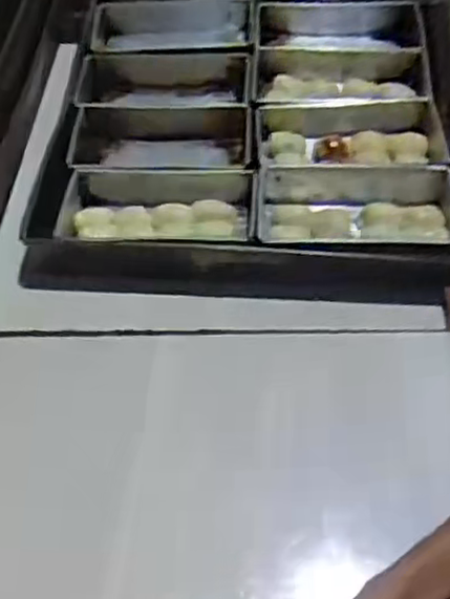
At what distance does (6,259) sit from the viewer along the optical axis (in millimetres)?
755

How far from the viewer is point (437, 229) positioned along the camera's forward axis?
0.727 metres

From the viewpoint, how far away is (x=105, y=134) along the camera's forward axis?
0.852 metres

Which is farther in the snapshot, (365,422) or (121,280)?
(365,422)

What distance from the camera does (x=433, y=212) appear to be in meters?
0.761

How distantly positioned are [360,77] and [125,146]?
0.961ft

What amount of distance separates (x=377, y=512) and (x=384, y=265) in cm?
31.7

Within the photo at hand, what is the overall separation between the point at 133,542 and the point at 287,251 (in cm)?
39.4

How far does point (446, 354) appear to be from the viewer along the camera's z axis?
0.790 metres

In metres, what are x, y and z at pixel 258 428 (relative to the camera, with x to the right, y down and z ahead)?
(0.038, 0.147, 0.816)

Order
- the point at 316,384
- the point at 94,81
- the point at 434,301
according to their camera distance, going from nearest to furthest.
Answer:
1. the point at 434,301
2. the point at 316,384
3. the point at 94,81

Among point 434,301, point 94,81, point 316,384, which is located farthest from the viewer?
point 94,81

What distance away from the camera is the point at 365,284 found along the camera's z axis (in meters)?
0.710

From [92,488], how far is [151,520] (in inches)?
3.16

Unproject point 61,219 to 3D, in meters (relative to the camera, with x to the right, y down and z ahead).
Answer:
(-0.173, -0.084, 0.762)

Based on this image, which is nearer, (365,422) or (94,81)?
(365,422)

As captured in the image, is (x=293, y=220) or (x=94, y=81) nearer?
(x=293, y=220)

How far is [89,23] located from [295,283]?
0.479 metres

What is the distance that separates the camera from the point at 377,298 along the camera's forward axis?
71.8 cm

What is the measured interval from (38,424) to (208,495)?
21.4 cm

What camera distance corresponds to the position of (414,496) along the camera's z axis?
0.841 metres

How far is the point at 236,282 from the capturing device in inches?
28.39

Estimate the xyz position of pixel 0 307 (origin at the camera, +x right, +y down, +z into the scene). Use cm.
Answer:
(-22.5, 0.9, 71.6)
